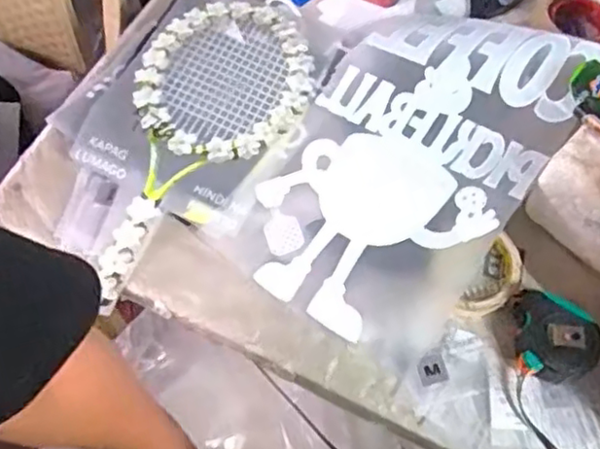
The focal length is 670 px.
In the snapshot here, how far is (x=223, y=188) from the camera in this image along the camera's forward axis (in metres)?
0.671

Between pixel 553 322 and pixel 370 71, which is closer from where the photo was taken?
pixel 553 322

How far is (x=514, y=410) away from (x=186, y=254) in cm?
33.6

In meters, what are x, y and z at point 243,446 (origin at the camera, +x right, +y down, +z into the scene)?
(-0.088, 0.353, 1.086)

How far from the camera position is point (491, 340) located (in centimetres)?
61.4

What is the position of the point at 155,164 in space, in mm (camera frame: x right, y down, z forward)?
(-144, -60, 673)

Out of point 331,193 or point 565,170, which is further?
point 331,193

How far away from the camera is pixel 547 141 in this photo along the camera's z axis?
61.5cm

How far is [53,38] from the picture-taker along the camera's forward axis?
112.1cm

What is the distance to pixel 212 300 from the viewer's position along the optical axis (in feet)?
2.099

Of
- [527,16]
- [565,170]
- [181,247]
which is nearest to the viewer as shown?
[565,170]

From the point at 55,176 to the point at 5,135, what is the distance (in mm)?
330

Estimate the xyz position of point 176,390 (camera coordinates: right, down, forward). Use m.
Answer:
(-0.185, 0.250, 1.035)

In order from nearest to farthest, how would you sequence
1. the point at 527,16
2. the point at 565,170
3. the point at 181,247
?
the point at 565,170, the point at 181,247, the point at 527,16

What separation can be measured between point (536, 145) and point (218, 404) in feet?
2.208

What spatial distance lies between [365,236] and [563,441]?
9.80 inches

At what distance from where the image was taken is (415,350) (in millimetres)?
609

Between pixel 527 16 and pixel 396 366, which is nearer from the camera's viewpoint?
pixel 396 366

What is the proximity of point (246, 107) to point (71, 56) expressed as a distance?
573 millimetres

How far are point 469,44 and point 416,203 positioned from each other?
187 millimetres

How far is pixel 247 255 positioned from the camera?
2.149 feet

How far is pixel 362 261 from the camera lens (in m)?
0.618

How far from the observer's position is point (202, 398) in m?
1.057
